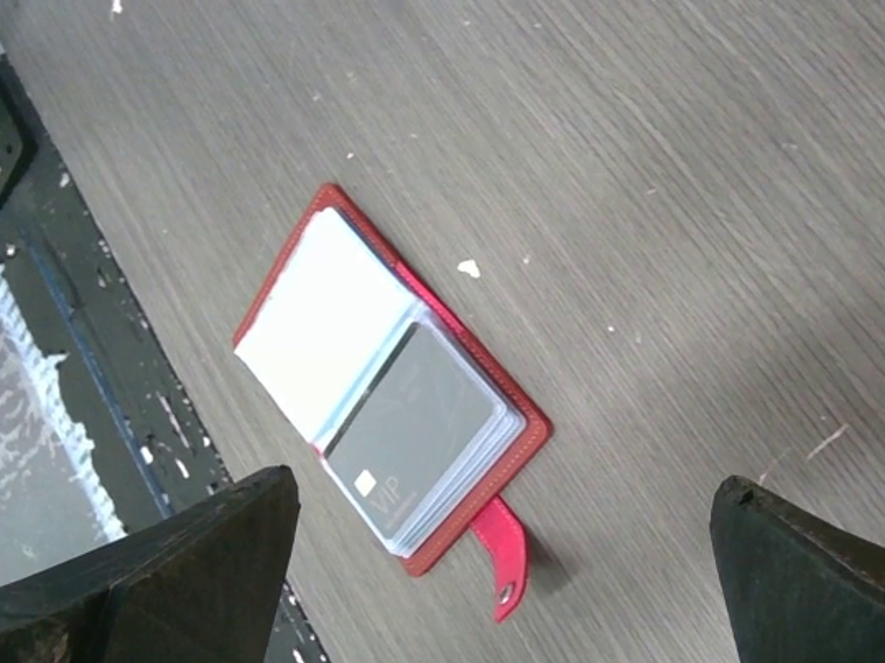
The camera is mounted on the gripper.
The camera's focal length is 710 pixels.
[INFO] the dark VIP card forward separation from the jaw tips along the gripper's pointing direction (millimetres): 107
[INFO] end effector lateral offset to the dark VIP card (millimetres; count right as positive): -37
